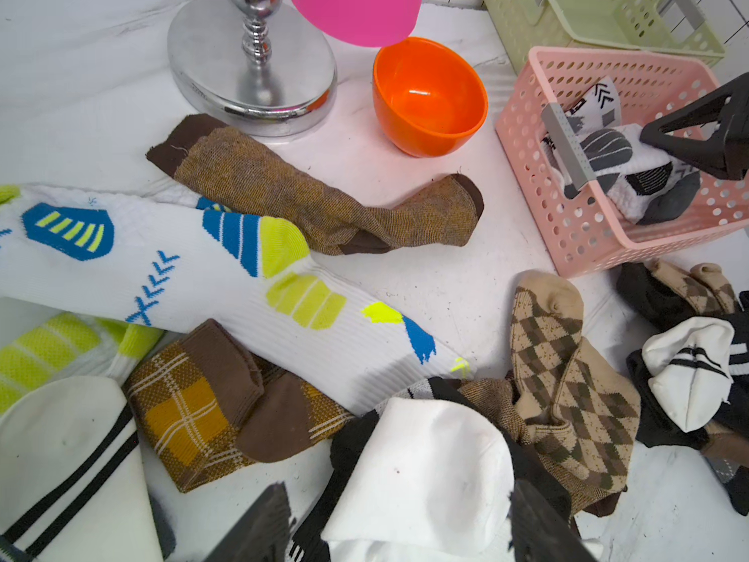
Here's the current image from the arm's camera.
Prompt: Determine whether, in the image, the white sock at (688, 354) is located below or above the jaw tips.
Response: Above.

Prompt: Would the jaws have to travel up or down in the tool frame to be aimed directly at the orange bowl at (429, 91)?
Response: Up.

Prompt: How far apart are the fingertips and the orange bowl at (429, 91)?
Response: Around 14.2 inches.

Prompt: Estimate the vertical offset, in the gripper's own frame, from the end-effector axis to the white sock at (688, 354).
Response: Down: 3.4 inches.

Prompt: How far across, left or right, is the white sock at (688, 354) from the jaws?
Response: Right: 10.5 inches.

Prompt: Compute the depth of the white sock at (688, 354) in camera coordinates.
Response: Around 11.9 inches.

